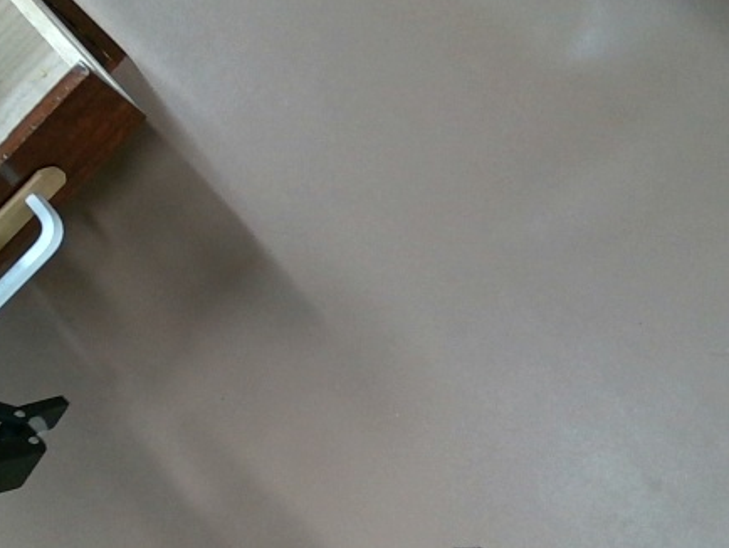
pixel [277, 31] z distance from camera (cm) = 52.4
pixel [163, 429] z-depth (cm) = 49.6
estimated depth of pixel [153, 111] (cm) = 52.8
